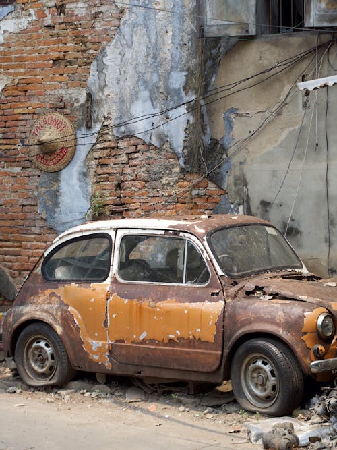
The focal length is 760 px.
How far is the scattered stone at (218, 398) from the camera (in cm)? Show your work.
Opposite edges: (199, 404), (232, 392)
Real size ≈ 32.3 cm
Size in the image = sqrt((232 - 199)^2 + (404 - 392)^2) = 35 px
Depth = focal length * real size / size in the image = 760 * 32.3 / 35 = 701.4 cm
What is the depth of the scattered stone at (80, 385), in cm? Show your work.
Opposite edges: (65, 386), (93, 384)
Real size ≈ 28.4 cm
Size in the image = sqrt((93 - 65)^2 + (386 - 384)^2) = 28 px
Depth = focal length * real size / size in the image = 760 * 28.4 / 28 = 770.9 cm
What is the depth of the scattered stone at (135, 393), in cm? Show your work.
Opposite edges: (125, 395), (145, 395)
Real size ≈ 19.6 cm
Size in the image = 145 - 125 = 20 px
Depth = focal length * real size / size in the image = 760 * 19.6 / 20 = 744.8 cm
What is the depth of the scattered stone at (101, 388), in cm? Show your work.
Opposite edges: (91, 387), (111, 391)
Real size ≈ 20.8 cm
Size in the image = sqrt((111 - 91)^2 + (391 - 387)^2) = 20 px
Depth = focal length * real size / size in the image = 760 * 20.8 / 20 = 790.4 cm
